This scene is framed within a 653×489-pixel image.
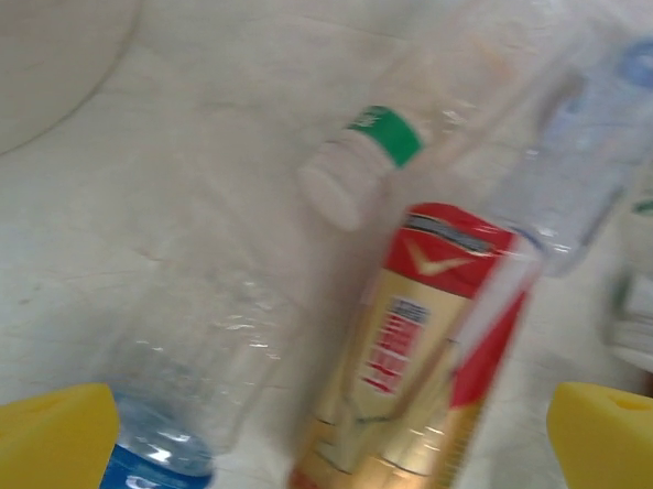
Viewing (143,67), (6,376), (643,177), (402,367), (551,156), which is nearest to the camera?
(402,367)

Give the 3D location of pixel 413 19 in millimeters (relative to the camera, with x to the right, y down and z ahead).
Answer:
(52, -136, 258)

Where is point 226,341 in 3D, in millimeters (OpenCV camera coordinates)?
(-48, 47, 208)

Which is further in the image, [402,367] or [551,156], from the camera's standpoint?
[551,156]

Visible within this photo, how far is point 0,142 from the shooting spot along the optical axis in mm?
189

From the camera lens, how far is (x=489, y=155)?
26.2cm

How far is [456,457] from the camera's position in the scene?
0.162 meters

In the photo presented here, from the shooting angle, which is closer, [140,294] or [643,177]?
[140,294]

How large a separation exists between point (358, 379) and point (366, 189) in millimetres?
81

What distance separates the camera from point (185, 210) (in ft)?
0.687

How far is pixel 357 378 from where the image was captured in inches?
6.53

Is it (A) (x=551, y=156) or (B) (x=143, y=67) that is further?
(A) (x=551, y=156)

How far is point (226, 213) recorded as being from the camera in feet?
0.704

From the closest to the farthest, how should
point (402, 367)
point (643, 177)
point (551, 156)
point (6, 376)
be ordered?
1. point (402, 367)
2. point (6, 376)
3. point (551, 156)
4. point (643, 177)

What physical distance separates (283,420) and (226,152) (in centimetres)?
13.6

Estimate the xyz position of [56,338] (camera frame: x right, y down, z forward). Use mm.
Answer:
(-118, 41, 188)

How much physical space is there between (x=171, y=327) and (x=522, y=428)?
20.4cm

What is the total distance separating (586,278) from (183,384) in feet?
0.812

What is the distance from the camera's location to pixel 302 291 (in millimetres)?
221

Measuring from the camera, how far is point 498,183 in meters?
0.262

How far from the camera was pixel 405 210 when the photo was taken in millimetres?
242

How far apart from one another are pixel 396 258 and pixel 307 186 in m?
0.056

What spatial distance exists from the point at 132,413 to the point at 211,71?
0.165m
